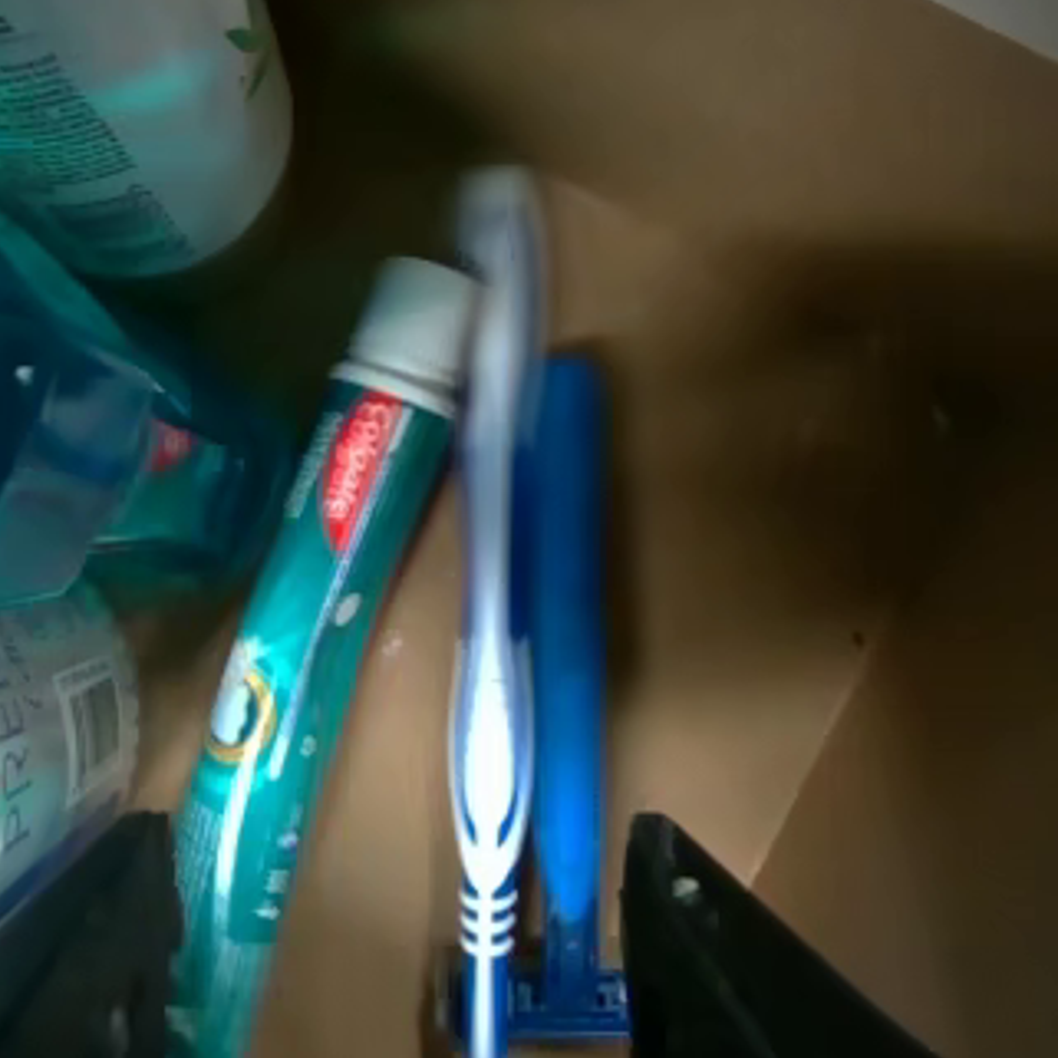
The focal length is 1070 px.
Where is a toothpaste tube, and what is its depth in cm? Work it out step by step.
Position in the image: (377, 456)
Edges: (234, 645), (355, 687)
Apparent size = sqrt((355 - 234)^2 + (687 - 645)^2) = 128 px
Actual size: about 2.1 cm
Distance from the camera = focal length * actual size / apparent size = 1070 * 2.1 / 128 = 17.6 cm
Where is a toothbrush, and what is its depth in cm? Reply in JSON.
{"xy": [502, 209], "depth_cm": 18.2}
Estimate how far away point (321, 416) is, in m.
0.17
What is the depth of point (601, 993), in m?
0.17
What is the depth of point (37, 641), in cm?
14.3
